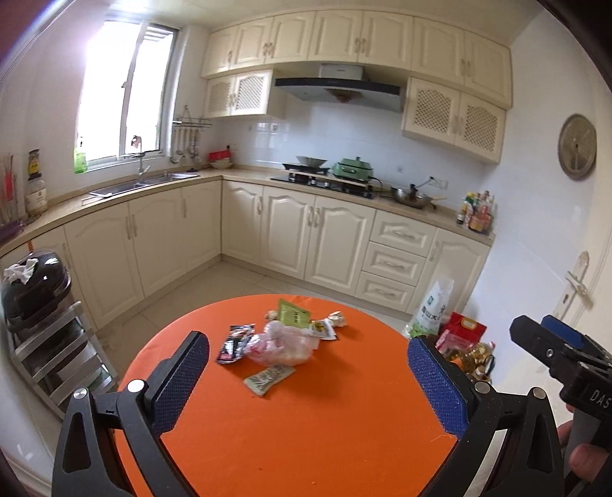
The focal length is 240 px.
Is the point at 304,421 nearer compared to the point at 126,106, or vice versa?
the point at 304,421

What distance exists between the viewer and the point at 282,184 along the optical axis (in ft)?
6.127

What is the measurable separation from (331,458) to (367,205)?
1640mm

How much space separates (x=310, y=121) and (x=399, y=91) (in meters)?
1.005

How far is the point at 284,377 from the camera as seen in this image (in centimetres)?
36.1

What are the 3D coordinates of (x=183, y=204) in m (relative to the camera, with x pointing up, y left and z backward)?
(0.438, 0.955, -1.697)

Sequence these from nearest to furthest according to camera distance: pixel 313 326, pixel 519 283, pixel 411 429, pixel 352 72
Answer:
pixel 411 429
pixel 313 326
pixel 519 283
pixel 352 72

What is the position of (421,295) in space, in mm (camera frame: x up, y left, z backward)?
(-266, -886, -1765)

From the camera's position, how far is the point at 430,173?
1.919 metres

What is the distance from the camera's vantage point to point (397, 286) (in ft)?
6.040

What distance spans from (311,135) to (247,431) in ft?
7.887

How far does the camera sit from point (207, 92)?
206.7 cm

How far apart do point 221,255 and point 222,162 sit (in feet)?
3.309

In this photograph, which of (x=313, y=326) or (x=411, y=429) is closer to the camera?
(x=411, y=429)

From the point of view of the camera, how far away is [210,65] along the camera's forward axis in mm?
1821

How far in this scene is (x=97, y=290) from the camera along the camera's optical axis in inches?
44.16

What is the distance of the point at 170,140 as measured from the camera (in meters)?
1.933
